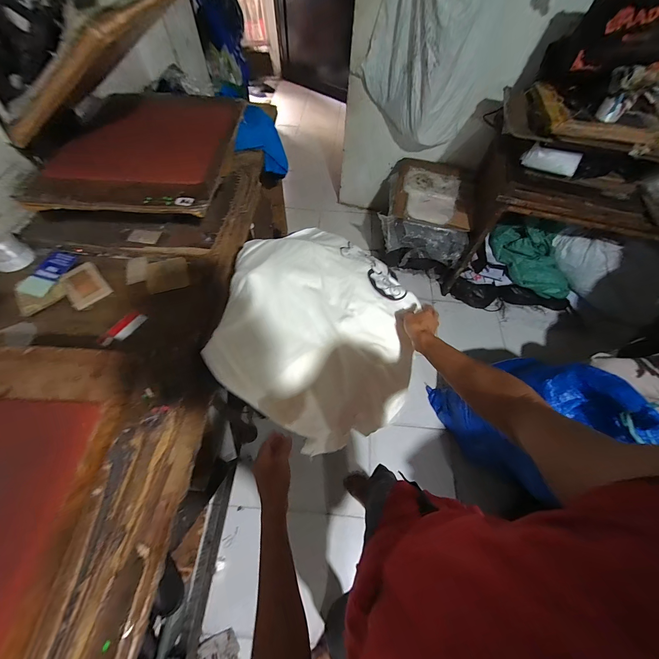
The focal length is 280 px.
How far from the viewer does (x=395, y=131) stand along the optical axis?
1.770 m

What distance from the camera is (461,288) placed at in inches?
71.52

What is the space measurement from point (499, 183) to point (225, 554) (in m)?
2.066

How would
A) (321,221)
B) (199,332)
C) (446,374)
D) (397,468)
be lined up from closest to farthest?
1. (446,374)
2. (199,332)
3. (397,468)
4. (321,221)

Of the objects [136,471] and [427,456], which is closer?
[136,471]

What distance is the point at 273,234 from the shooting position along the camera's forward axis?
1.910m

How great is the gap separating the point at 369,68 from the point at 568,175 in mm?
1230

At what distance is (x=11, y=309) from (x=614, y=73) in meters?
2.086

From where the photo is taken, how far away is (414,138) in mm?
1687

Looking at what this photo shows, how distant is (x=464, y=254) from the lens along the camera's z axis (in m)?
1.637

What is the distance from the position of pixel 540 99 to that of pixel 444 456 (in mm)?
1668

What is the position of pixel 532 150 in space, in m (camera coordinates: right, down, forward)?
(0.874, -0.771, 1.210)

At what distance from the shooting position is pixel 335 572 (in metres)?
1.160

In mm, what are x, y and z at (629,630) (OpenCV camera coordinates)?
(141, 142, 132)

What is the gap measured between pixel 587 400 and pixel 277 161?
151.8 cm

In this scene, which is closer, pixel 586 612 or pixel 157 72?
pixel 586 612

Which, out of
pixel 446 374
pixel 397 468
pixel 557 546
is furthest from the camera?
pixel 397 468

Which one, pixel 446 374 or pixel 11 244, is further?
pixel 11 244

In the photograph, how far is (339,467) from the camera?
1.343m

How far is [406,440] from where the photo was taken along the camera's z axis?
1416mm

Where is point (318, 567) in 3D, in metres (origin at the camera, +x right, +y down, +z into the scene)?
(-0.046, 0.991, 1.171)

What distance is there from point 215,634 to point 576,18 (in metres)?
3.078

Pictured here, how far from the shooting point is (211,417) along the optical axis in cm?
104.6
